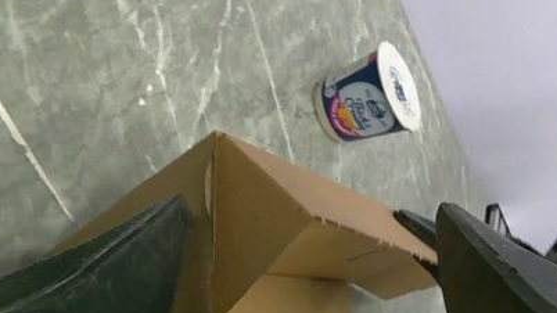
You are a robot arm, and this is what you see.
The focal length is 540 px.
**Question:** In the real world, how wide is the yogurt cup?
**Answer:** ~5.7 cm.

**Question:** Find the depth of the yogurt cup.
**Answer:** ~39.8 cm.

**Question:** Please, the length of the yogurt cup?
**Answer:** ~8.5 cm.

